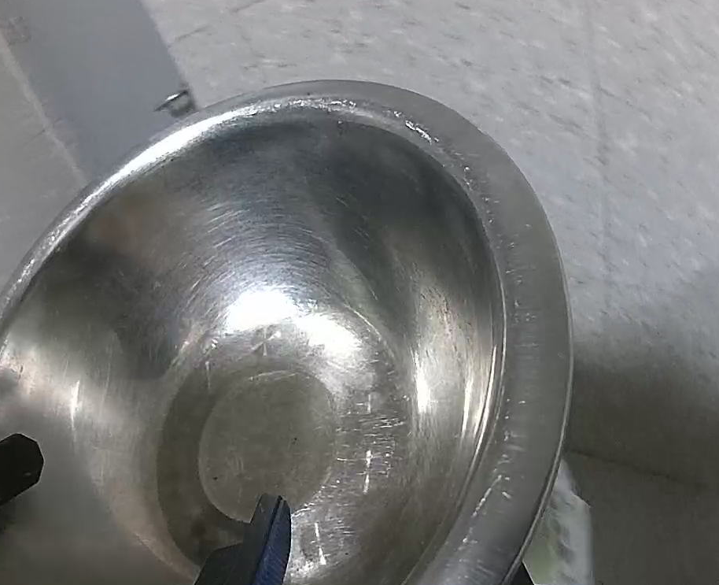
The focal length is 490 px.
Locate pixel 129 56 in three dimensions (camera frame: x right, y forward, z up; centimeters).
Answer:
(-60.1, 110.0, 66.0)

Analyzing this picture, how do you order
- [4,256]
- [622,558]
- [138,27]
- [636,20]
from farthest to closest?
1. [4,256]
2. [138,27]
3. [622,558]
4. [636,20]

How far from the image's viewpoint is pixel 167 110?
1.183 metres

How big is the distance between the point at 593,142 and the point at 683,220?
172mm

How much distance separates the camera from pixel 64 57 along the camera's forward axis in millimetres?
1237

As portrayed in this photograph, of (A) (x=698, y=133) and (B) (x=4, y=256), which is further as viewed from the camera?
(B) (x=4, y=256)

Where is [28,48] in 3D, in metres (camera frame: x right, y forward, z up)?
(-1.152, 1.292, 0.941)

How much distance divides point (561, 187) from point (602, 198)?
6.7 centimetres

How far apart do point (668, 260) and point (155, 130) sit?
1289 millimetres

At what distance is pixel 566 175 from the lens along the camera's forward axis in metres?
0.678

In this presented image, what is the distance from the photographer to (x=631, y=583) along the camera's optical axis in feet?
2.558

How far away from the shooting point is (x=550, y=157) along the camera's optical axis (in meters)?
0.677

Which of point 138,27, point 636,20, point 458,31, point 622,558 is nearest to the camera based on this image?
point 636,20

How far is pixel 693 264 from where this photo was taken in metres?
0.623

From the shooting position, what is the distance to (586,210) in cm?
69.4

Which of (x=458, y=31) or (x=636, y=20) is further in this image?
(x=458, y=31)

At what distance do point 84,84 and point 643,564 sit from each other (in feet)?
6.559

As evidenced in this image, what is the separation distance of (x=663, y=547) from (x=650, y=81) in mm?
914

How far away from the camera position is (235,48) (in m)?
0.875

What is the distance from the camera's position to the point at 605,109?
1.904ft

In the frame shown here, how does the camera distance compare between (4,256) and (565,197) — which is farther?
(4,256)

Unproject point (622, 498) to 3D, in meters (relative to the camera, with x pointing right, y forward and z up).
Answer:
(0.602, 0.921, -0.442)

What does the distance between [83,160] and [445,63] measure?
4.843ft
